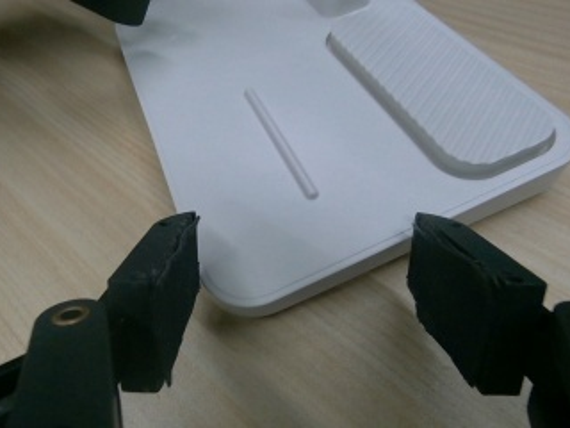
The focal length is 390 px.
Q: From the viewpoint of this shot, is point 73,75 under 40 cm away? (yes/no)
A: yes
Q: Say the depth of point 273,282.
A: approx. 9.2 cm
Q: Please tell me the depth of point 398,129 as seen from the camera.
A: approx. 11.6 cm
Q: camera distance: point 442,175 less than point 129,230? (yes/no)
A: yes
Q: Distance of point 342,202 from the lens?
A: approx. 10.1 cm
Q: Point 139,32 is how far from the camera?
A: approx. 17.8 cm
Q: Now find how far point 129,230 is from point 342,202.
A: approx. 7.5 cm
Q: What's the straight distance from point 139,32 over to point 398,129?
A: approx. 13.3 cm
